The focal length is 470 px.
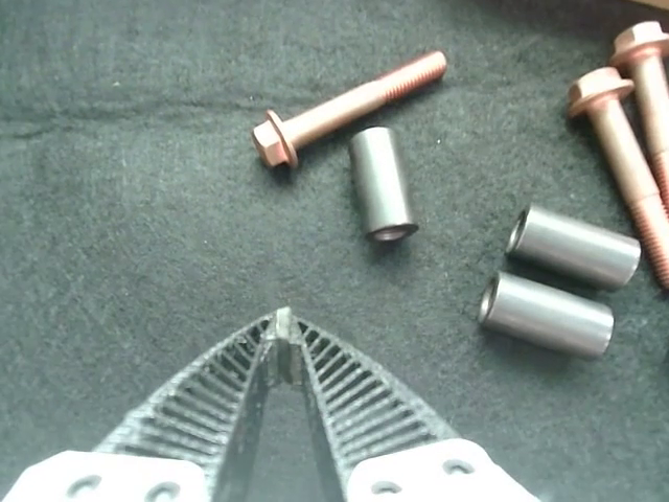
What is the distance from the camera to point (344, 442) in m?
0.085

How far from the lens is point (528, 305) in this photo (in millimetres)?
144

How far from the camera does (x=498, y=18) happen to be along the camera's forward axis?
0.598 ft

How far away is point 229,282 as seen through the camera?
16.3cm

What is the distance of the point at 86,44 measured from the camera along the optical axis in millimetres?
183

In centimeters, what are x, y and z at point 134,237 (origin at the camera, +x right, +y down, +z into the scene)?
(-6.7, -0.2, 16.8)

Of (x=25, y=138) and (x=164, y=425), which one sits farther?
(x=25, y=138)

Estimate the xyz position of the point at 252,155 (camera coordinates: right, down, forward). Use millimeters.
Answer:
(-26, -32, 172)

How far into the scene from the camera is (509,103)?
0.581ft

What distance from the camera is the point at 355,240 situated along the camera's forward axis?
0.546 feet

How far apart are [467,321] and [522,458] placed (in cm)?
4.5

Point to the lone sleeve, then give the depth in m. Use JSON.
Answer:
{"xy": [384, 183], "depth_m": 0.152}

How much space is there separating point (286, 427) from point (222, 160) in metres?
0.094

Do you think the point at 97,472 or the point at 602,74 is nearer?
the point at 97,472

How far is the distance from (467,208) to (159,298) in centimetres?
11.2

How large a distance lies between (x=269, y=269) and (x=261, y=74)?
73mm

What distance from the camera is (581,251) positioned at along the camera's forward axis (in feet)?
0.487
